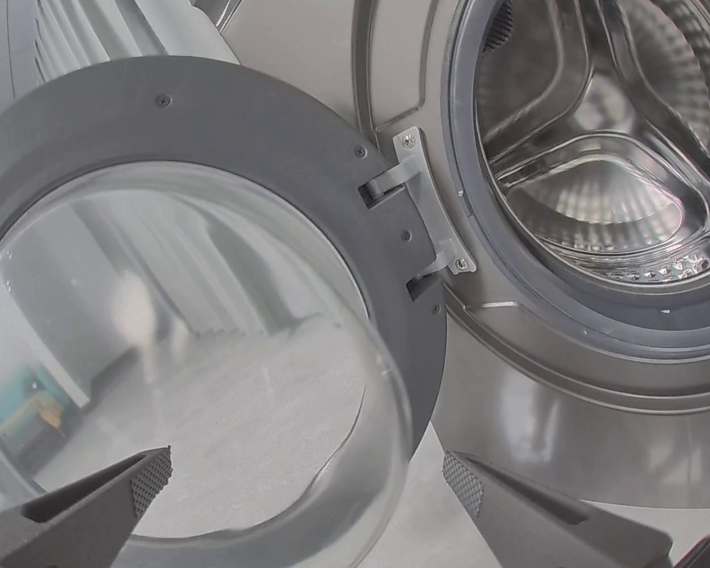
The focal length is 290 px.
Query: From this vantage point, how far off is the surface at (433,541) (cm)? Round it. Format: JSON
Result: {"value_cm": 37}
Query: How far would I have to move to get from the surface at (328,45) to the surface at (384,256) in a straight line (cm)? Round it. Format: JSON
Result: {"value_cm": 17}
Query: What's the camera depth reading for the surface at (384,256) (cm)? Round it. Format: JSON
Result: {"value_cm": 21}
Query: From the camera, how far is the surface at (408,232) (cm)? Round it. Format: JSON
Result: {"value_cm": 21}
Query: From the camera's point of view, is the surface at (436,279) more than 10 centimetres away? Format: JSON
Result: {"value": true}
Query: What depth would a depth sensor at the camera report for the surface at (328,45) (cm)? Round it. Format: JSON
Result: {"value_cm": 20}
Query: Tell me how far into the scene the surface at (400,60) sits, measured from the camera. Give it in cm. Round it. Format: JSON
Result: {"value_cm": 19}
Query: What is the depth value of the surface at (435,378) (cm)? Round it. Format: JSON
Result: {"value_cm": 24}
